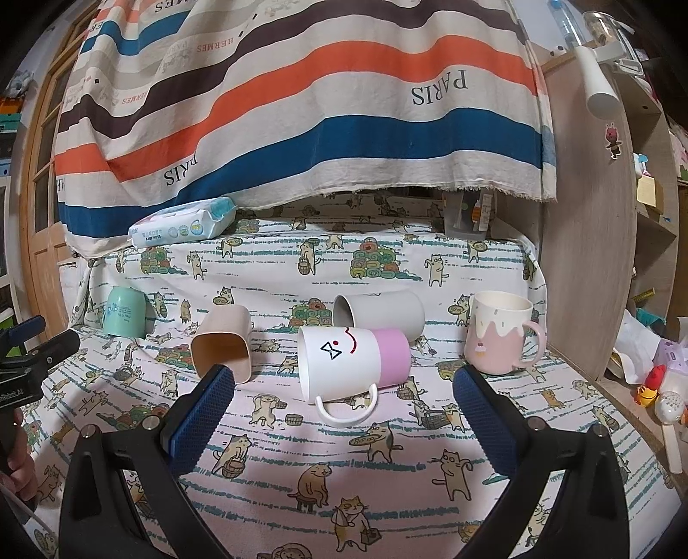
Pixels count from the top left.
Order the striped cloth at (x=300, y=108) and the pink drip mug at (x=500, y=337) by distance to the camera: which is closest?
The pink drip mug.
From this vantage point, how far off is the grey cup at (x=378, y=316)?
The grey cup at (x=378, y=316) sits about 32.7cm away.
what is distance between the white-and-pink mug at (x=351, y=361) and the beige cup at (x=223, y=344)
I get 18.2cm.
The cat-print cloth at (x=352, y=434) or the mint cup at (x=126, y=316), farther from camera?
That's the mint cup.
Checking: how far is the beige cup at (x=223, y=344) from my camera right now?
Approximately 31.5cm.
